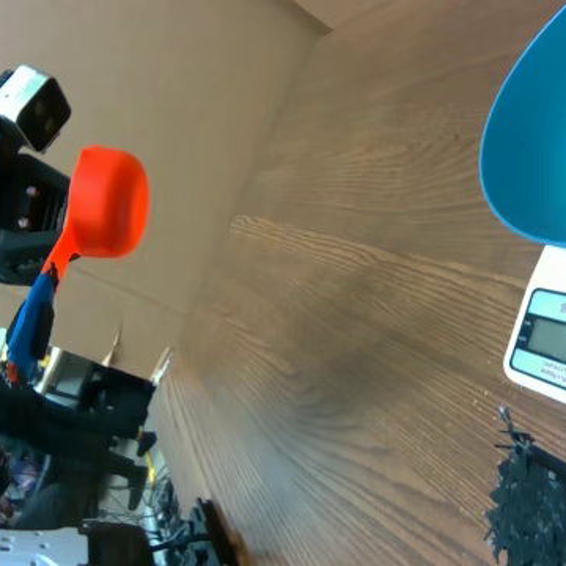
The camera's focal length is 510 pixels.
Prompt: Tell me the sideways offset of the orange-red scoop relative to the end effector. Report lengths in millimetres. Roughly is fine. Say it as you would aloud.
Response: left by seventy-nine millimetres

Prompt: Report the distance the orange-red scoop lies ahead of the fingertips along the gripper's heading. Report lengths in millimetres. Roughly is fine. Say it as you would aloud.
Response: one hundred ninety-two millimetres

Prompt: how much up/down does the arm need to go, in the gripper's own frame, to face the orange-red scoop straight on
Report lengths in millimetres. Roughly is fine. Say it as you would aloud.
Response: up by four millimetres

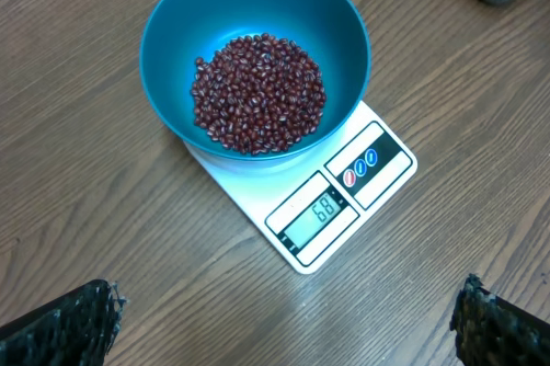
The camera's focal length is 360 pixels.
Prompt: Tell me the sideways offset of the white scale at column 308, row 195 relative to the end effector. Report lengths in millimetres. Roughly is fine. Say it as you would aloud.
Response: right by sixteen millimetres

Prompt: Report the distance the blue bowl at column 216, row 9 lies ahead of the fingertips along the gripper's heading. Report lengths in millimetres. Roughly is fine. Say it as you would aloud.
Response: two hundred sixty-two millimetres

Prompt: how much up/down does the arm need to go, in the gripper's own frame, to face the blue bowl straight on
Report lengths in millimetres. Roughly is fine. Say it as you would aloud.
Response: up by sixty-six millimetres

